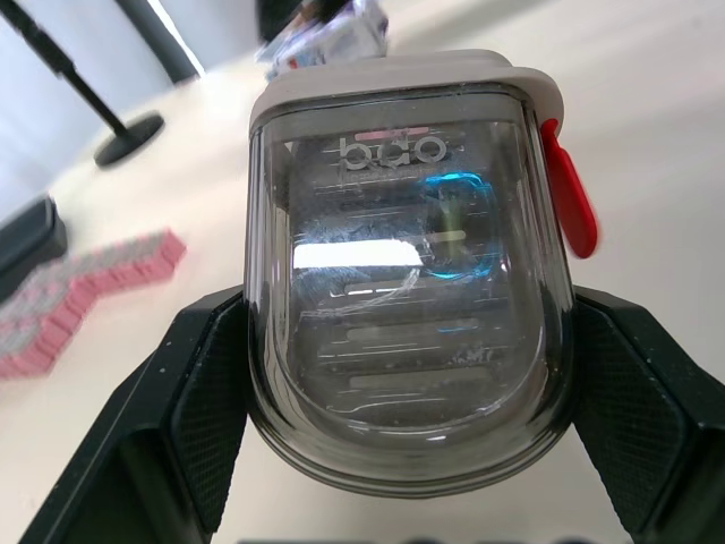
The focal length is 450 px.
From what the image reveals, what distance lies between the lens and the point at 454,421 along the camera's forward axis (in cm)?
7.8

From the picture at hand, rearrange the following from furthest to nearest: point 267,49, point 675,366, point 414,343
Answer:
point 267,49
point 414,343
point 675,366

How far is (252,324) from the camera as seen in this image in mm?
89

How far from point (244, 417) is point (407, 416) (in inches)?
1.33

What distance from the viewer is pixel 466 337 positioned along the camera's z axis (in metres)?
0.083

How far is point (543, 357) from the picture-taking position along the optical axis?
0.262ft

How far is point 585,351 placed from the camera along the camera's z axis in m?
0.083

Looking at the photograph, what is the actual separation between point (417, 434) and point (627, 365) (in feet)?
0.117

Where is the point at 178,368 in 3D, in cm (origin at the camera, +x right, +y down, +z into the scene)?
(-2.7, 1.4, 6.4)

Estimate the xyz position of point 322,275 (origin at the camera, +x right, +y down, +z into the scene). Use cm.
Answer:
(-0.8, 0.1, 8.9)

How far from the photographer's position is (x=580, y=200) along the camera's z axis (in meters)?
0.099

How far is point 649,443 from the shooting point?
0.063 meters

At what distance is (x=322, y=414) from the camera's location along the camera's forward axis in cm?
8.0

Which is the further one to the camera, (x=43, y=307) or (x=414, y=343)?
(x=43, y=307)

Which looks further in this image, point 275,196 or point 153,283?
point 153,283

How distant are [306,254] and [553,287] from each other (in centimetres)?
4.8

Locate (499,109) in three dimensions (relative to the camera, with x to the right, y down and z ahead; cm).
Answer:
(2.8, -3.4, 9.3)

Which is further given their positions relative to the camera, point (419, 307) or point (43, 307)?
point (43, 307)

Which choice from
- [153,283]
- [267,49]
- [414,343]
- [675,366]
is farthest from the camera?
[267,49]

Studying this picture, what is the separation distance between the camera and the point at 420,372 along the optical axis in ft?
0.269

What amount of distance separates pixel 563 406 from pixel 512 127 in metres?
0.056

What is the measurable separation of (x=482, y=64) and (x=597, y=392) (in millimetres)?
70

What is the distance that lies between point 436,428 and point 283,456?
0.029 metres
